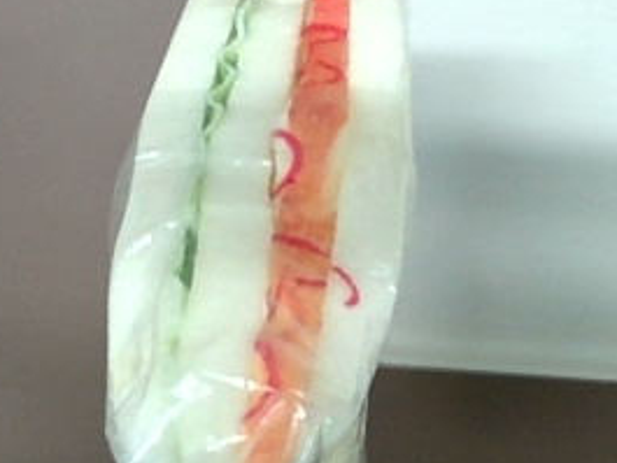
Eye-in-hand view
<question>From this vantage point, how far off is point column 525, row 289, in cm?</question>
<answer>I'd say 38.1 cm.</answer>
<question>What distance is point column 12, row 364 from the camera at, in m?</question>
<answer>0.425 m.</answer>
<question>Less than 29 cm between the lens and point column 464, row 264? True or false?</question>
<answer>False.</answer>
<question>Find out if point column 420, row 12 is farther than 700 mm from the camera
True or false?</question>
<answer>False.</answer>
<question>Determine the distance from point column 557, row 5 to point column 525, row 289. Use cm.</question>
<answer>Looks like 11.7 cm.</answer>
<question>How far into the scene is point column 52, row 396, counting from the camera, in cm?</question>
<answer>Depth: 42.8 cm.</answer>
